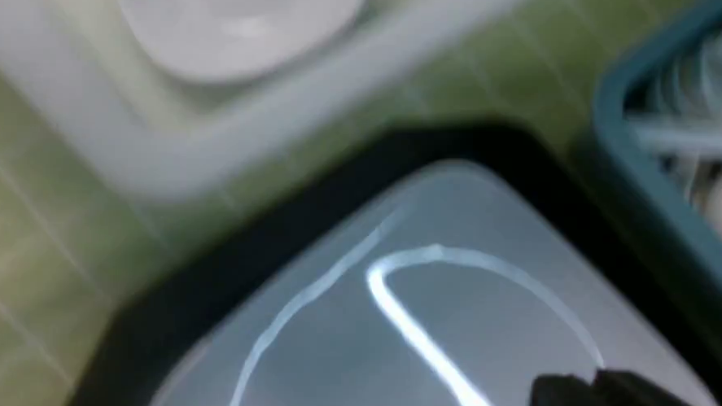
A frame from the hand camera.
**I'd like to know the distance between the spot at (353, 175) and the spot at (426, 51). I need it in mm. No need to be exact. Answer in JSON.**
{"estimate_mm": 112}

**Taking 200 mm as the threshold, is the spot at (353, 175) beyond it from the camera? Answer in JSON.**
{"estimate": true}

**Between the spot at (509, 374) and the spot at (426, 51), which is at greater depth? Answer in JSON.**
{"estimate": "spot at (509, 374)"}

**How far would I have to move to get from the spot at (281, 10) to the spot at (328, 312) in a straight line, in mm? No need to be exact. Answer in JSON.**
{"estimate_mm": 162}

**Depth to the spot at (281, 10), please. I need it in mm. No need to be exact. Answer in JSON.**
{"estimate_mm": 396}

**How far is it from the spot at (667, 80) over to the spot at (509, 374), in mm? No need to be exact. Answer in JSON.**
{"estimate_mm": 172}

